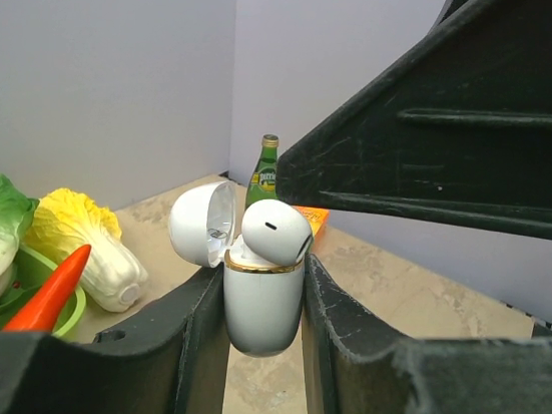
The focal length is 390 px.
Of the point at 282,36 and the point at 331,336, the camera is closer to the point at 331,336.
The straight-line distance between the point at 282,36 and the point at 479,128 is 0.749m.
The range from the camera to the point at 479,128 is 0.086m.
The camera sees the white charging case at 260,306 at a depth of 0.100m.
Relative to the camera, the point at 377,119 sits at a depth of 0.092m.
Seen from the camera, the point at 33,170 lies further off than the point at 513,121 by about 0.521m.
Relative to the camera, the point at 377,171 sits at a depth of 0.095m.
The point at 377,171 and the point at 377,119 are 0.013m apart.
